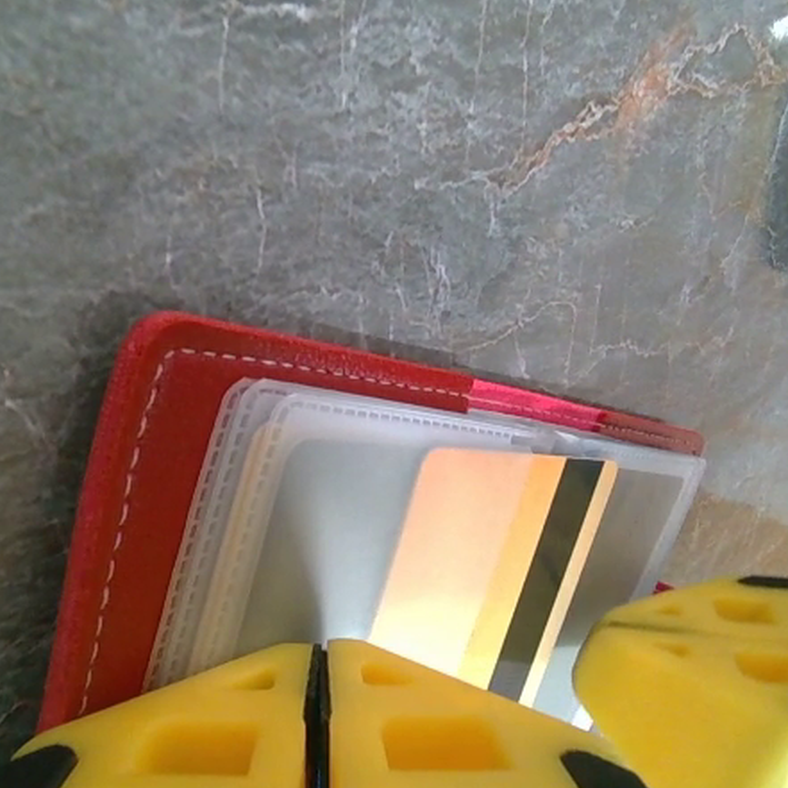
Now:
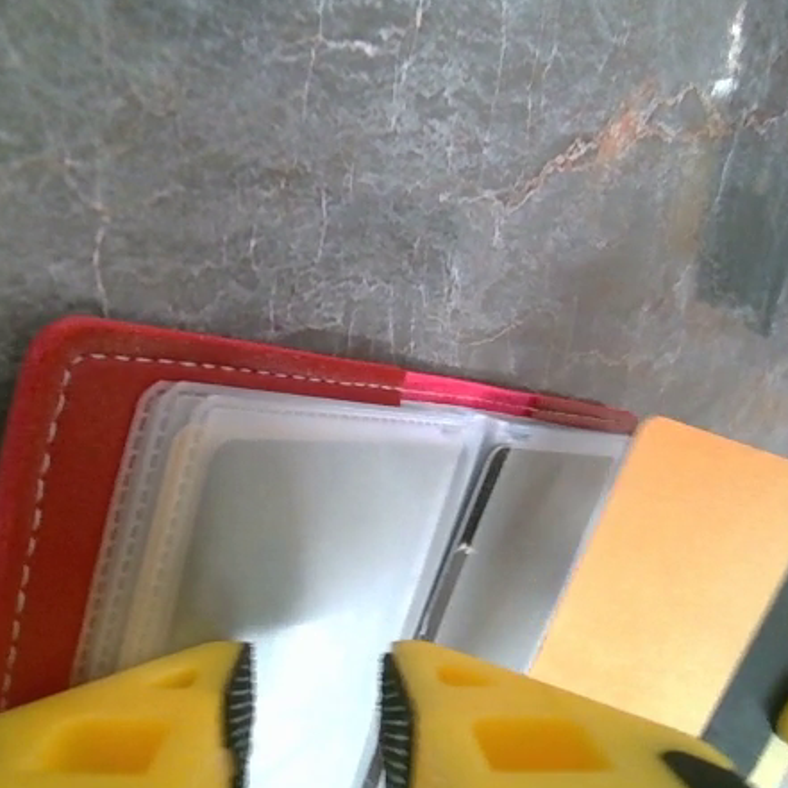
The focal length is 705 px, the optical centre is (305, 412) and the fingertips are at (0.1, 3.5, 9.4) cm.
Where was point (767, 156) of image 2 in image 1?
out of view
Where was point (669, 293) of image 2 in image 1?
[716, 270]
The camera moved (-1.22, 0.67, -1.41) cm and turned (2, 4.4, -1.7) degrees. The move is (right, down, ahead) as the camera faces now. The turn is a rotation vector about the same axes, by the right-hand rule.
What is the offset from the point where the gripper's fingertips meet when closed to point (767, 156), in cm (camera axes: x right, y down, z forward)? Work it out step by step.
Match in image 1: out of view, so can't triangulate
Depth by eye ≈ 19.0 cm
Right of the camera ≈ 12.6 cm
Down from the camera ≈ -7.0 cm
Offset = (right, down, depth) - fingertips = (12.6, -7.0, 19.0) - (0.1, 3.5, 9.4) = (12.5, -10.5, 9.6) cm
If I closed now, would that point be between the fingertips? no
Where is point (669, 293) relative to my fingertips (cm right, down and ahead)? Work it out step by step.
Match in image 1: (716, 270)
Lens distortion: small
Corrected for the turn = (716, 270) rotated by (-2, -4.4, 1.7) degrees = (648, 311)
Parallax in x = 648 - 669 = -21 px
Pixels from centre = 648 - 305 = 343 px
Depth = (focal length · move right - pixels from centre · move ahead) / parallax = (705 · (-1.22) - 343 · (-1.41)) / (-21) = (-860.1 - (-483.63)) / (-21) = -376.47 / (-21) = 17.9 cm
Right of the camera = (x - centre x) · depth / focal length = (669 - 305) · 17.9 / 705 = 9.2 cm
Down from the camera = (y - centre y) · depth / focal length = (293 - 412) · 17.9 / 705 = -3.0 cm
Offset = (right, down, depth) - fingertips = (9.2, -3.0, 17.9) - (0.1, 3.5, 9.4) = (9.1, -6.5, 8.5) cm
If I closed now, would that point be between the fingertips? no
